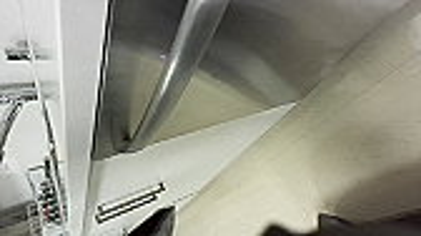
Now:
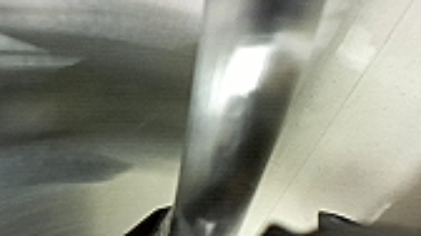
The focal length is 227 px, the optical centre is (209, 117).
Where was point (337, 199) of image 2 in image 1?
[360, 161]
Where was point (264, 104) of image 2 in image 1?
moved
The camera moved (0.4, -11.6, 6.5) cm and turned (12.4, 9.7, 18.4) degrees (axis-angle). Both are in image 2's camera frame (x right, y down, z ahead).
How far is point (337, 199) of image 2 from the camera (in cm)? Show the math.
Same point in image 1: (360, 161)
Lens distortion: small
Without the rotation = (360, 161) rotated by (-12.4, -9.7, -18.4) degrees = (328, 164)
Disparity in y = 164 - 199 = -35 px
Pixels from centre = 164 - 117 = 47 px
Depth = (focal length × move down - pixels from centre × move ahead) / disparity = (227 × (-11.6) - 47 × 6.5) / (-35) = (-2633.2 - 305.5) / (-35) = -2938.7 / (-35) = 84.0 cm
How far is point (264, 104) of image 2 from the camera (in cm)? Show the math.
Same point in image 1: it moved, so can't triangulate
Depth by eye ≈ 8.5 cm
